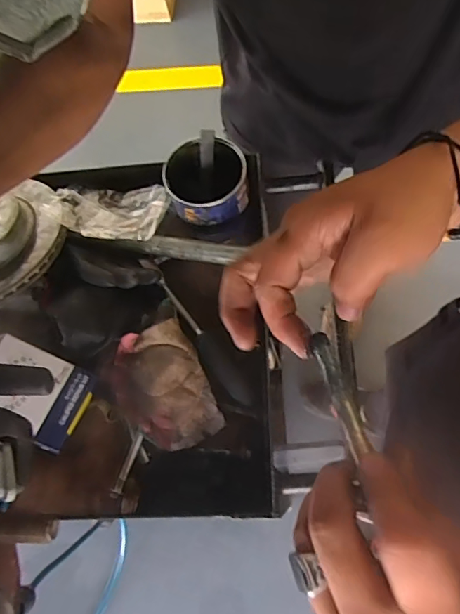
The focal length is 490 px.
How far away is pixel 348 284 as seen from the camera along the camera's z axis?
0.801 ft

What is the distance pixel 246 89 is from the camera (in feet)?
2.164

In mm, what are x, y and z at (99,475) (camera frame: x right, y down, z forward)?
(-148, 192, 553)

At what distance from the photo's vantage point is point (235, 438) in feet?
1.813

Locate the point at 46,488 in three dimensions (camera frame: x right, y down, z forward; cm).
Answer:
(-20.8, 20.6, 55.2)

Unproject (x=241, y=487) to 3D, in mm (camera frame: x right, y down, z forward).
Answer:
(12, 195, 521)

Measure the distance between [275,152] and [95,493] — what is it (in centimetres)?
51.9

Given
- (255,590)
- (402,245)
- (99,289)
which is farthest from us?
(255,590)

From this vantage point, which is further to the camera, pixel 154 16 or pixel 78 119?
pixel 154 16

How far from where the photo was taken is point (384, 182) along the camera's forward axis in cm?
26.0

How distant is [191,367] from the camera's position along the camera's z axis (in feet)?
1.827

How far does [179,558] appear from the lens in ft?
3.883

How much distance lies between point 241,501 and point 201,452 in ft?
0.235

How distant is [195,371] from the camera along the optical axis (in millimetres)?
561

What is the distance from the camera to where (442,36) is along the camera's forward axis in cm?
53.9

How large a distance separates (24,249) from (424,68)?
528 millimetres

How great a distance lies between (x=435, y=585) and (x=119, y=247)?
534 mm

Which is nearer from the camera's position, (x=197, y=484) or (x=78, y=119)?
(x=78, y=119)

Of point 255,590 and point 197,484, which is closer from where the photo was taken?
point 197,484

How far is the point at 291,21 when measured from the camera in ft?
1.591

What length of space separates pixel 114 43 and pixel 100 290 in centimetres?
26.4

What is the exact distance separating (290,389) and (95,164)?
3.879 feet

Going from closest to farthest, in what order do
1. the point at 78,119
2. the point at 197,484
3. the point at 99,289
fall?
the point at 78,119, the point at 197,484, the point at 99,289
